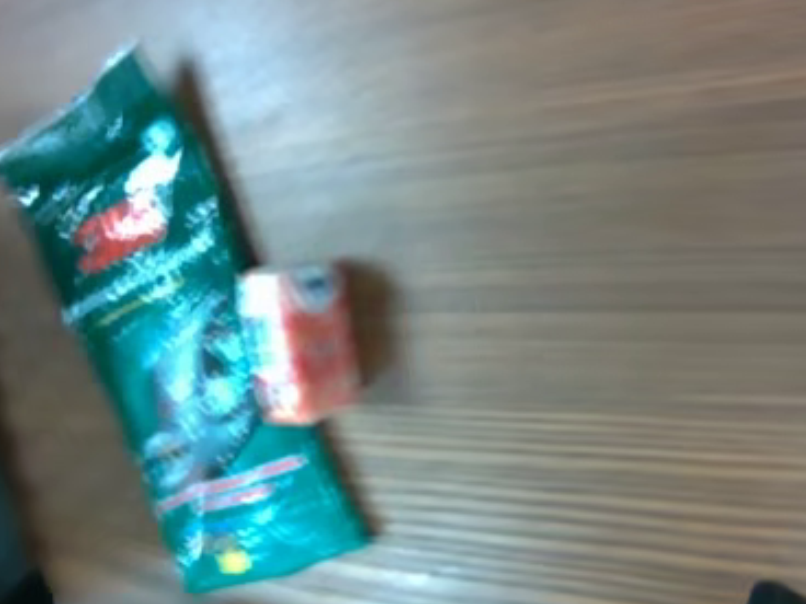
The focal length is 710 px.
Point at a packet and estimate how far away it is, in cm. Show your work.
Position in the image: (104, 171)
Edges: (70, 105), (290, 572)
Span in the image = √((290 - 70)² + (572 - 105)²) = 516 px
Real span ≈ 28.8 cm
Depth = focal length × real span / span in the image = 710 × 28.8 / 516 = 39.6 cm
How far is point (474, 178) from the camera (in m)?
0.328
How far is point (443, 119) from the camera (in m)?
0.328
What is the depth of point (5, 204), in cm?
45.5
